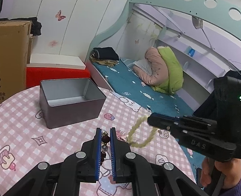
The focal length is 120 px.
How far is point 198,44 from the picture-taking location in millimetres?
1530

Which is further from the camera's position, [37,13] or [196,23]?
[37,13]

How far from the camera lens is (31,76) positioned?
3.251ft

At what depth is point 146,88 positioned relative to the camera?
58.14 inches

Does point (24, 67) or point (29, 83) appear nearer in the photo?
point (24, 67)

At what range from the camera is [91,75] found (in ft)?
4.983

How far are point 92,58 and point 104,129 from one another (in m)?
1.366

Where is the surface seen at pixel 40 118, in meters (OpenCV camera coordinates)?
(-0.186, 0.047, 0.243)

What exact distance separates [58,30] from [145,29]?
4.348 ft

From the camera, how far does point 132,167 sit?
7.2 centimetres

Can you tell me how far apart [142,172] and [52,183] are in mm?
57

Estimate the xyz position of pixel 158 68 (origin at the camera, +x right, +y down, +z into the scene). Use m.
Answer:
(0.486, -0.374, 1.504)

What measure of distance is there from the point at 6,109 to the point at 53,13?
134.9 centimetres

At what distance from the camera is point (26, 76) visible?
956 mm

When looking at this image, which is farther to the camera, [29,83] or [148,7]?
[148,7]

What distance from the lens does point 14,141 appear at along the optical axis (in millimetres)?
166

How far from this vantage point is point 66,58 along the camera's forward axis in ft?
4.460
